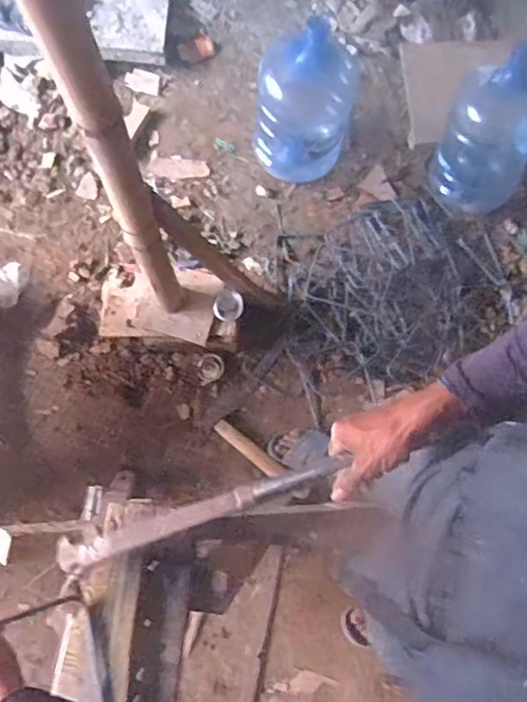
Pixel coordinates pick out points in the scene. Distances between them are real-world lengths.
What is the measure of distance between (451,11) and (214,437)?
1.847m

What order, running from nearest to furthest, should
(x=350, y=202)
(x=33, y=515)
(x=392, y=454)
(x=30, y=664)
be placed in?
(x=392, y=454) → (x=30, y=664) → (x=33, y=515) → (x=350, y=202)

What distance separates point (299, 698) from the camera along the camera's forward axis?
56.47 inches

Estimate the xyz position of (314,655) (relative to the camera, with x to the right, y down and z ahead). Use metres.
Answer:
(0.133, 0.793, 1.459)

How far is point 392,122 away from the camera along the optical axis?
206.9 cm

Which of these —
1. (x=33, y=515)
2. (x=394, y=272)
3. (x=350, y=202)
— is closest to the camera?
(x=33, y=515)

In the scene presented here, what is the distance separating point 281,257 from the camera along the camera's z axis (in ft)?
5.749

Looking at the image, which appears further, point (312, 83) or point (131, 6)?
point (131, 6)

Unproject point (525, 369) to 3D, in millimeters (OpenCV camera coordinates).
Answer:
(249, 18, 519)

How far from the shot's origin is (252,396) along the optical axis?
1.617 meters

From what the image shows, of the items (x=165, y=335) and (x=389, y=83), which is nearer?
(x=165, y=335)

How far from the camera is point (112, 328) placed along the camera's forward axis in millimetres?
1575

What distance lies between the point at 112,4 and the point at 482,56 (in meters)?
1.345

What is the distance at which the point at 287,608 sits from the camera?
1.487 m

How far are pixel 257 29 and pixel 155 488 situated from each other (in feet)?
5.512

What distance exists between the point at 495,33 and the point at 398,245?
1.349 m

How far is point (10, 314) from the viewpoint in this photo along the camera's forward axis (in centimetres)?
169.2

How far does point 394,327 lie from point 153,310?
28.12 inches

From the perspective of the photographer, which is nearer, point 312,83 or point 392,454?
point 392,454

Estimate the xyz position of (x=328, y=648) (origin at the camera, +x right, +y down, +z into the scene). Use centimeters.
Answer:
(17.0, 77.7, 146.1)

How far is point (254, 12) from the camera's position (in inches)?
81.72

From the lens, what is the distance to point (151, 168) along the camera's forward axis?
1.817m

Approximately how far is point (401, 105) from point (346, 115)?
46.9cm
